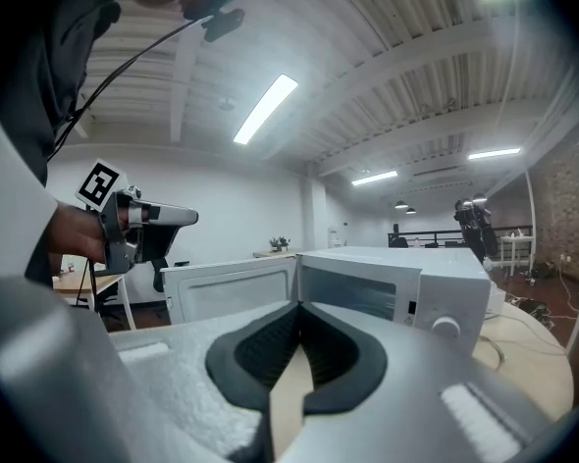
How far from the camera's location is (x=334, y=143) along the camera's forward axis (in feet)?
9.02

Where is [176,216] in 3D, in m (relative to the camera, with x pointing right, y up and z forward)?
(-0.176, 0.023, 0.203)

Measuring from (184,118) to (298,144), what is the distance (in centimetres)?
213.9

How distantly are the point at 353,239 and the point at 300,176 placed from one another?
107.69 inches

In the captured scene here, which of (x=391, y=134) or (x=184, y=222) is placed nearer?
(x=184, y=222)

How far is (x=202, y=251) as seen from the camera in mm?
2329

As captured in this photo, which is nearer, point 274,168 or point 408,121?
point 408,121

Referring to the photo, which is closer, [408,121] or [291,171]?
[408,121]

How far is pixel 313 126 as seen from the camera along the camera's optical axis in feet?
7.38

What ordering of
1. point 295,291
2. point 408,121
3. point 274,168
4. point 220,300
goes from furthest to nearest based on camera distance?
point 274,168, point 408,121, point 295,291, point 220,300

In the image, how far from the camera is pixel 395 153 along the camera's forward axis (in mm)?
2807

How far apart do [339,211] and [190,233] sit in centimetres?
378.2

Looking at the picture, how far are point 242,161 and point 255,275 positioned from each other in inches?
115.91

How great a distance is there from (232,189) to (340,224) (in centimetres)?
312.3

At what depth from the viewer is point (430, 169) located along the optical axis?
2.82m

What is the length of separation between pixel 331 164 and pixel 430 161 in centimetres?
270.8

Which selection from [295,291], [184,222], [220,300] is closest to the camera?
[184,222]

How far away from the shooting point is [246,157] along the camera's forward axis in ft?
9.21

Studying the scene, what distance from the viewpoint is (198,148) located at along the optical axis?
2268 millimetres

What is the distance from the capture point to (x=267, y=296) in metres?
0.39

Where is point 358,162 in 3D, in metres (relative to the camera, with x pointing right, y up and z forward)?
(1.489, 1.515, 2.882)

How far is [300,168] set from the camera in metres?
3.60

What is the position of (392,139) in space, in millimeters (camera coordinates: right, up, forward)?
(1835, 1680, 2105)
